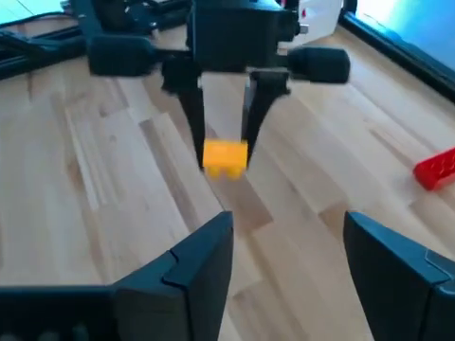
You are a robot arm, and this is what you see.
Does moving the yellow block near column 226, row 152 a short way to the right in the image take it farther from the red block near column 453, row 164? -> no
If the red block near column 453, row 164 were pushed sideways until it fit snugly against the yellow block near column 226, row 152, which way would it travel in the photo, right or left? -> left
